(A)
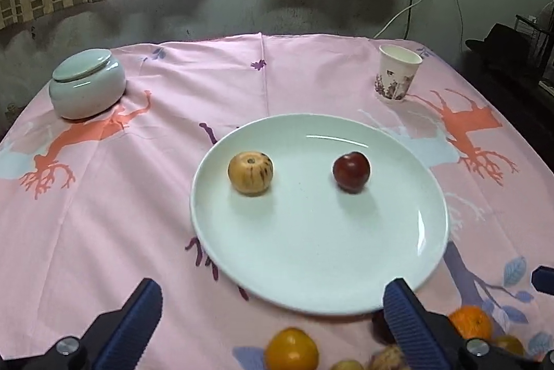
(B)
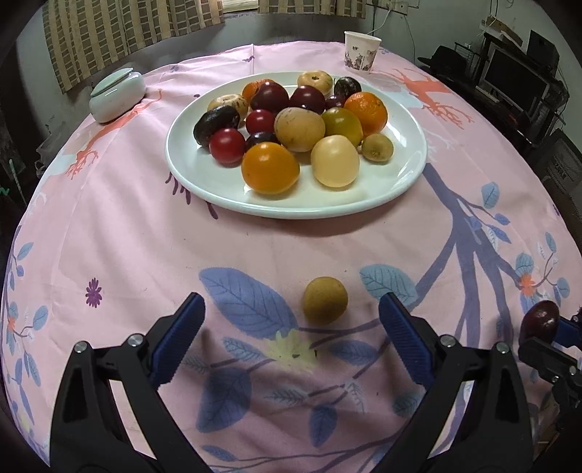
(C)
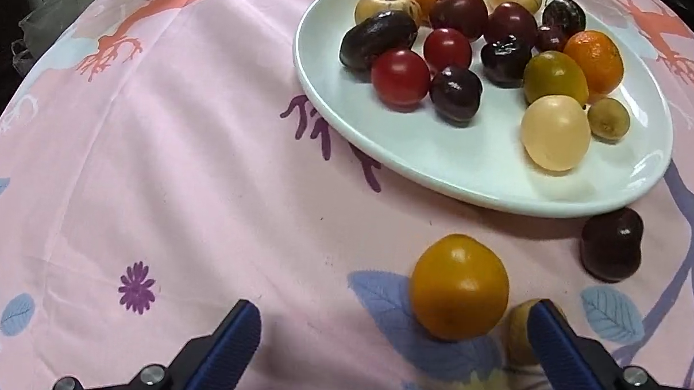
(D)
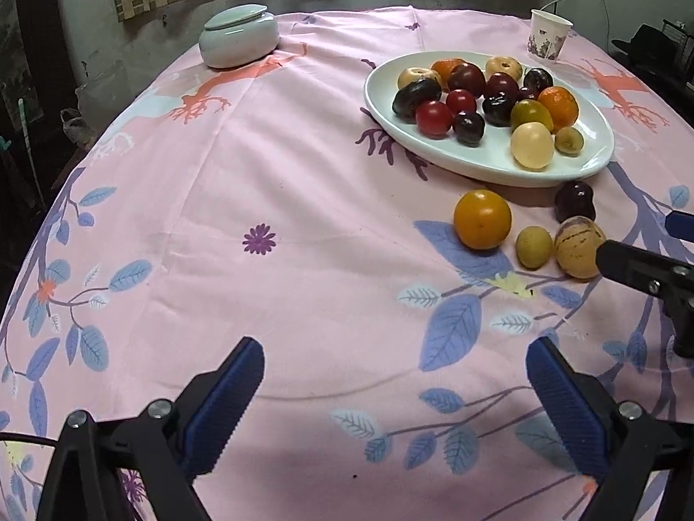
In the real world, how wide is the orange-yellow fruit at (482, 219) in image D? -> To grasp the orange-yellow fruit at (482, 219) in image D, the gripper must open about 38 mm.
